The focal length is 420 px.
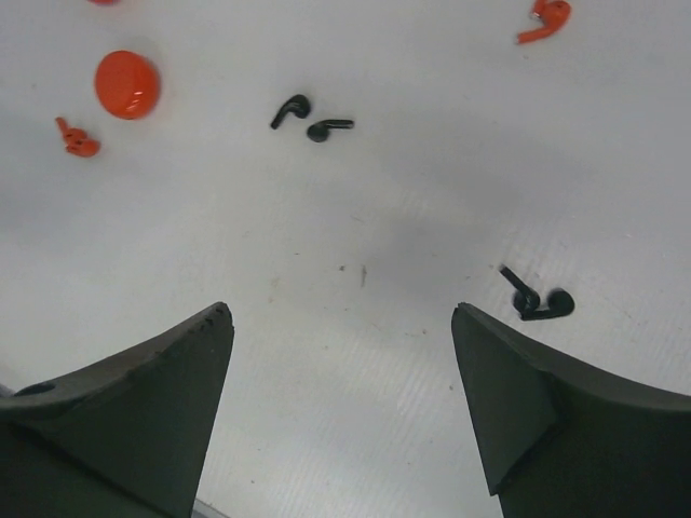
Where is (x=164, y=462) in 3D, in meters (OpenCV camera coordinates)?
(-0.041, 0.045, 0.093)

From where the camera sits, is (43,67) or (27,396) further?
(43,67)

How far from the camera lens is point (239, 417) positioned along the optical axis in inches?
13.11

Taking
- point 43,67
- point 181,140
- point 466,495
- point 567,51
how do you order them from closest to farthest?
point 567,51, point 466,495, point 181,140, point 43,67

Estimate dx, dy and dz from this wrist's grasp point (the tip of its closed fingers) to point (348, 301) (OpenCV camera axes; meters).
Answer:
(0.002, 0.011, 0.153)

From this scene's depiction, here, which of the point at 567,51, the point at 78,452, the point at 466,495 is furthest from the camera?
the point at 466,495

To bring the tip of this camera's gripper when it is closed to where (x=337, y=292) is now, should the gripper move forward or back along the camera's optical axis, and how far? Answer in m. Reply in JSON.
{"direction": "forward", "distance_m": 0.154}

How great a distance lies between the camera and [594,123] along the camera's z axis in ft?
0.831

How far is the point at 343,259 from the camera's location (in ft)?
0.982

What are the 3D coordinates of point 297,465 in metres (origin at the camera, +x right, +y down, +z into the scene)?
(-0.039, 0.158, 0.325)

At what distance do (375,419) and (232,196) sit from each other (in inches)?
7.69

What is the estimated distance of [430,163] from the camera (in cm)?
27.9

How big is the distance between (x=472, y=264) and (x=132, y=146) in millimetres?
276

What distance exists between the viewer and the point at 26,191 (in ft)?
1.184

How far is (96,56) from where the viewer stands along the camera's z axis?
1.085ft

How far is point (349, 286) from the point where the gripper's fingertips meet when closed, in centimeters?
15.1

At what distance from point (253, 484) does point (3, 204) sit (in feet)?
1.069

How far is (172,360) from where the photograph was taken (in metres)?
0.096

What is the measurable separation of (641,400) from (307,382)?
10.67 inches

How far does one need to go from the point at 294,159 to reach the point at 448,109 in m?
0.111

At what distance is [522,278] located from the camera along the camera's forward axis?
0.272m

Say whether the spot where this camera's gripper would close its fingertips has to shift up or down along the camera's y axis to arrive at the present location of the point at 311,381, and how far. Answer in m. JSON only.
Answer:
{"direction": "down", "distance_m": 0.072}

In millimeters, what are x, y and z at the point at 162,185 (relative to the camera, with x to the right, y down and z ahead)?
(-145, -60, 328)

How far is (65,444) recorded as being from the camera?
0.198ft

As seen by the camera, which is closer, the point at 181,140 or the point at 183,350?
the point at 183,350

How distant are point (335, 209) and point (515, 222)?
0.121 m

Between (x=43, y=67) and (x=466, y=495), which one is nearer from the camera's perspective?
(x=466, y=495)
